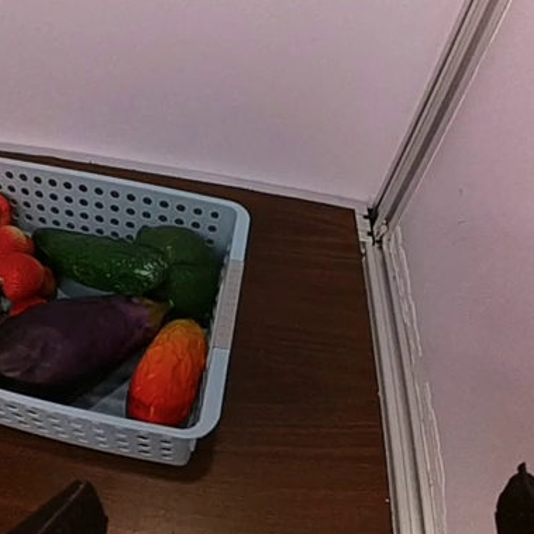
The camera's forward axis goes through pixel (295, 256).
Q: From the spot where the gripper fingertips meet, where is the purple eggplant? I want three numbers in m, along the camera axes x forward, y left, z up.
A: (0.190, 0.161, -0.008)
Q: I need the 3D location of the green cucumber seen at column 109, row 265 in the camera's coordinate frame (x forward, y left, z up). What is it in m?
A: (0.344, 0.141, -0.007)
